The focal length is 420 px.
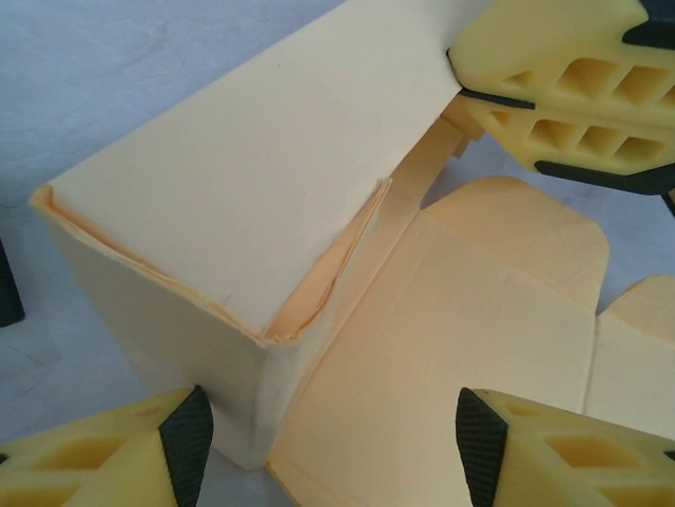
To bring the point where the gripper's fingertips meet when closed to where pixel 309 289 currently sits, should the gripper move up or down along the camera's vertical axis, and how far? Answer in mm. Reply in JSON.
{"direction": "up", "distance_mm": 29}

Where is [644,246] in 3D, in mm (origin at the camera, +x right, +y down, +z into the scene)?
(189, -5, 247)

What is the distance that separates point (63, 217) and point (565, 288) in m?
0.226

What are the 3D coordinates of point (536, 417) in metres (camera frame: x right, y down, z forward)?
(0.037, 0.029, 0.073)

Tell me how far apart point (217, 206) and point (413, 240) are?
0.517 feet

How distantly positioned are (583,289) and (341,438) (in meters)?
0.154

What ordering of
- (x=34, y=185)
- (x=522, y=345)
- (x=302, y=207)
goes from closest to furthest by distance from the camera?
(x=302, y=207)
(x=34, y=185)
(x=522, y=345)

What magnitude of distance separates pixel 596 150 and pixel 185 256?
11.3 centimetres

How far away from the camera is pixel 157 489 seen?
0.218 feet

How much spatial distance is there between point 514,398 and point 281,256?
0.179 feet

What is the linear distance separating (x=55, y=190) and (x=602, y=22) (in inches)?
4.32

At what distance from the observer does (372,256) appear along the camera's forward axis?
0.206 metres

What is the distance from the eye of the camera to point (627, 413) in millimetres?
185

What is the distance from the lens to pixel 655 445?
64 millimetres

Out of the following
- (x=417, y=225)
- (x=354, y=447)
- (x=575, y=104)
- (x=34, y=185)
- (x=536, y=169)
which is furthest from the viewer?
(x=417, y=225)

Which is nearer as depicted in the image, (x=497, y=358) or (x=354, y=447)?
(x=354, y=447)

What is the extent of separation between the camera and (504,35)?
0.100 m

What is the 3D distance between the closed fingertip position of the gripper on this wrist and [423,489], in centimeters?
8.1

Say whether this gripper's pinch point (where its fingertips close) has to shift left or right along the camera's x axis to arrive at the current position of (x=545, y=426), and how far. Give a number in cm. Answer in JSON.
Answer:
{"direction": "right", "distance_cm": 3.6}

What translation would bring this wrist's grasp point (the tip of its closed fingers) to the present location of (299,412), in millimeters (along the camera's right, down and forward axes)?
(-13, 22, 58)

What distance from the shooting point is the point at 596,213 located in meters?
0.253

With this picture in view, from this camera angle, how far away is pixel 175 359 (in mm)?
88

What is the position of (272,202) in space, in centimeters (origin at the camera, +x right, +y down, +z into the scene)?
(-1.1, -1.0, 7.6)

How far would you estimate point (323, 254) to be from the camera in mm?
74

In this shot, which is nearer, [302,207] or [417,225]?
[302,207]

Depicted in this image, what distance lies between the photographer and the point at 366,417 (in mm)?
159

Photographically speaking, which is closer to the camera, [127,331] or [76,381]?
[127,331]
